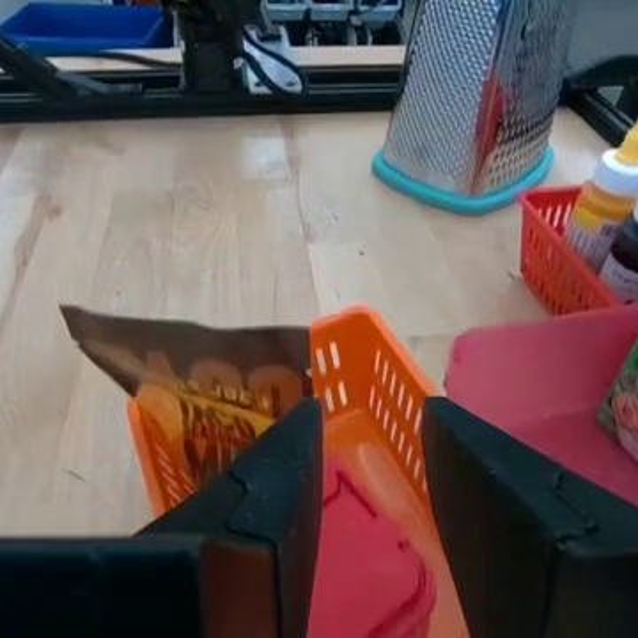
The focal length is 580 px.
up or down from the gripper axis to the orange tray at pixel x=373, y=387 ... Down.
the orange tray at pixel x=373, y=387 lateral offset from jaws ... Right: 0.6 inches.
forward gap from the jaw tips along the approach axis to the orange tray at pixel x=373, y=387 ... 5.7 inches.
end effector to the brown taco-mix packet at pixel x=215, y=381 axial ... 2.5 inches.
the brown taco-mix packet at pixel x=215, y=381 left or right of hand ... Left.
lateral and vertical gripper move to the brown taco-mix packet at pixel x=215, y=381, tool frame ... Left: 1.6 inches and down: 0.9 inches.
